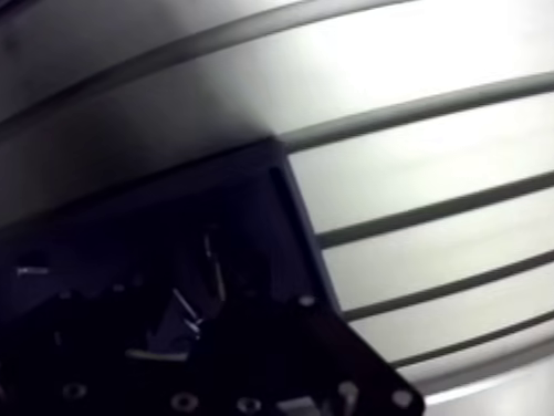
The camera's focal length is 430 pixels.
Operator: Say the depth of the point at column 52, row 159. (Unit: inches) Tell me briefly.
Robot: Roughly 6.9 inches.
Operator: depth of the point at column 426, row 221 relative to the point at column 113, row 19, how much more
(Unit: inches) Answer in a sentence.
Robot: Depth difference is 1.8 inches.
Operator: camera to the point at column 12, row 249 distance pls
(Unit: inches) Answer in a sentence.
Robot: It's 7.1 inches away.
Operator: Tell me if the point at column 133, row 49 is nearer to the camera than 2.6 inches. Reply YES or NO.
Robot: NO
Operator: what is distance of the point at column 341, row 203 to the camera
(Unit: inches) Tell me briefly.
Robot: Roughly 7.3 inches from the viewpoint.
